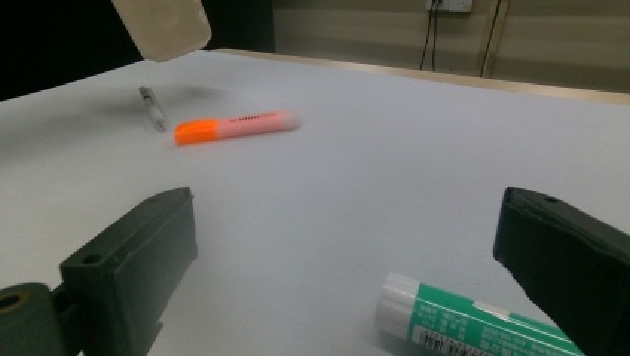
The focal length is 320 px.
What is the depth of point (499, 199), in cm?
21.8
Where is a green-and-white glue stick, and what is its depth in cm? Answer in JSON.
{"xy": [458, 327], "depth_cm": 12.3}
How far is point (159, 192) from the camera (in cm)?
24.8
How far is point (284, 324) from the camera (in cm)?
15.3
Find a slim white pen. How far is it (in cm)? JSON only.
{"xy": [156, 114], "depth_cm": 35.3}
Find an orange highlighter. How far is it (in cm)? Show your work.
Position in the image: (204, 129)
Endpoints: (174, 134), (295, 117)
Span in the image = √((295 − 174)² + (134 − 117)²) = 122 px
Real span ≈ 11.6 cm
Distance = focal length × real span / span in the image = 320 × 11.6 / 122 = 30.4 cm
